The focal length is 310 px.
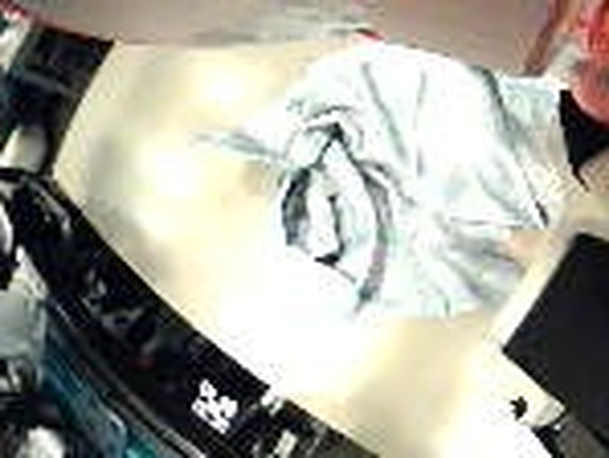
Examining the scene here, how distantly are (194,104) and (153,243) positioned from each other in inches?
6.87

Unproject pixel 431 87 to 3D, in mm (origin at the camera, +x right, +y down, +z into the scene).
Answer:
(100, -127, 246)

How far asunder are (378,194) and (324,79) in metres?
0.11

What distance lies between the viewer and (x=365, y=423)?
0.911 ft

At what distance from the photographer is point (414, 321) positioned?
0.27 meters

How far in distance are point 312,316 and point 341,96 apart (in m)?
0.21

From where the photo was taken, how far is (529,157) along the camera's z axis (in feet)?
0.66

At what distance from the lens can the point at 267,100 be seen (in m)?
0.35

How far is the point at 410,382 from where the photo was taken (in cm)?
26.7

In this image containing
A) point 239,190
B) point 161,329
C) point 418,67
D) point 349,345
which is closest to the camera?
point 418,67

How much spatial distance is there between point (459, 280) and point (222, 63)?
14.96 inches

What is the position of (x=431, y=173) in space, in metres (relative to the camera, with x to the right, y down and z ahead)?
(0.104, -0.050, 0.250)

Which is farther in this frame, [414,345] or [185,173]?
[185,173]

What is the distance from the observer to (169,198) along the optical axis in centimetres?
38.7

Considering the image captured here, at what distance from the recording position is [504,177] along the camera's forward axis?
221 mm

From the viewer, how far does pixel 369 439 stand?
27.4cm

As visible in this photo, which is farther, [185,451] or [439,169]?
[185,451]

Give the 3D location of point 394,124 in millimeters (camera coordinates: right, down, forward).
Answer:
(70, -89, 249)

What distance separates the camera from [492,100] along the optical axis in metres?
0.22

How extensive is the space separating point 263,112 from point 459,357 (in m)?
0.31

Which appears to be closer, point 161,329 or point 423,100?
point 423,100

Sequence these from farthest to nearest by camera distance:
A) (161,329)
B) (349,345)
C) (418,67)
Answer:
(161,329) > (349,345) > (418,67)

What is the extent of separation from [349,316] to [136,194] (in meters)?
0.32
